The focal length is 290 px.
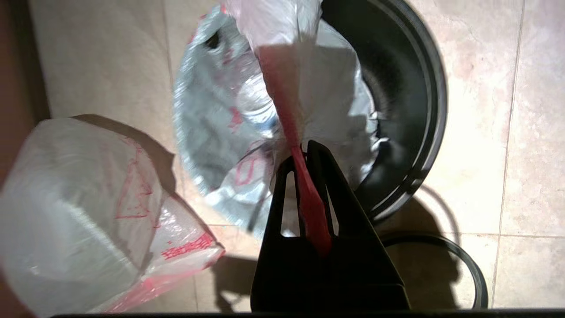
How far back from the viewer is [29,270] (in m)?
0.441

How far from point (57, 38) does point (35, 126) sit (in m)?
0.198

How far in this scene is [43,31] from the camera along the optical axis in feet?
1.991

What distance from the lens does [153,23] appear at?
57.8 cm

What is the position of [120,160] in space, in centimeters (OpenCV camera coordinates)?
(-26.3, -0.1, 45.7)

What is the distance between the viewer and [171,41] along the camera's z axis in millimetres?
575

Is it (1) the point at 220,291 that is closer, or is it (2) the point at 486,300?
(2) the point at 486,300

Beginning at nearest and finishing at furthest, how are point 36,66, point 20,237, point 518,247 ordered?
1. point 20,237
2. point 518,247
3. point 36,66

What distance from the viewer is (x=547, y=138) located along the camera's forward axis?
462 millimetres

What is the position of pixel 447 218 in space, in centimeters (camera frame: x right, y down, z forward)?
(30.3, 10.7, 51.9)

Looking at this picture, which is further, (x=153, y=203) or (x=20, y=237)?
(x=153, y=203)

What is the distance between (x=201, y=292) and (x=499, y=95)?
27.93 inches

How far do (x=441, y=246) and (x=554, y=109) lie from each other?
0.292 metres

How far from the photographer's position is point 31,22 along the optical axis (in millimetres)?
590

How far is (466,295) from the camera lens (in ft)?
1.759

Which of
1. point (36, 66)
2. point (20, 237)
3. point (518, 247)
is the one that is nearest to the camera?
point (20, 237)

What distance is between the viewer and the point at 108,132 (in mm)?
504

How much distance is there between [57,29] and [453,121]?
82.3cm

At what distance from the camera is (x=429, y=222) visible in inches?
20.73

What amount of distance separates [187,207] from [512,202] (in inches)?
24.32

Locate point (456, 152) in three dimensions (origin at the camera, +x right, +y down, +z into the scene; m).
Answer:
(0.305, -0.014, 0.495)

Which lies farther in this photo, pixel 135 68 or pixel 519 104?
pixel 135 68

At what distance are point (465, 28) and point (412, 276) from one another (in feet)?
1.478
